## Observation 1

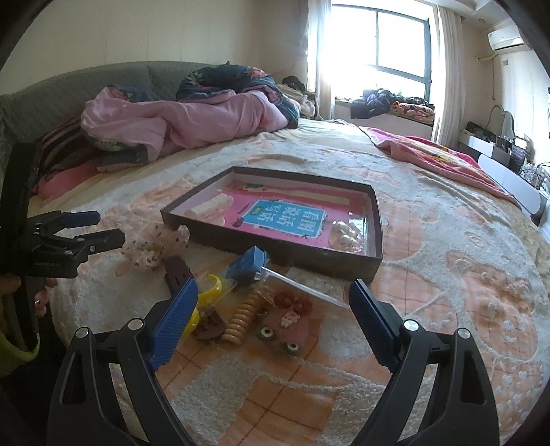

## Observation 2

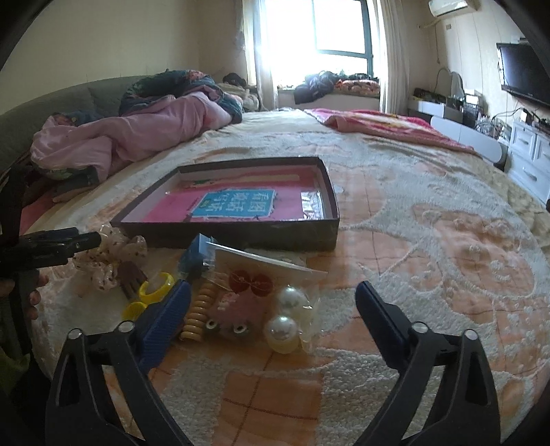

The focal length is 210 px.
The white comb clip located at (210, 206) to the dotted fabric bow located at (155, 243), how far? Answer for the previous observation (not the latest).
9.5 centimeters
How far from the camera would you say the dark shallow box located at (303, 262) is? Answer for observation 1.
23.0 centimeters
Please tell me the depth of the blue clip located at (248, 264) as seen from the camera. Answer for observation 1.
19.0 centimeters
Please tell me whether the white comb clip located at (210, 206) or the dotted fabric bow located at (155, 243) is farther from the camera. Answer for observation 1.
The white comb clip
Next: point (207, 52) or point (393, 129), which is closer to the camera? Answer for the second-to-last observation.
Point (207, 52)
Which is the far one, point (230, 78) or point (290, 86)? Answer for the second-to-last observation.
Point (290, 86)
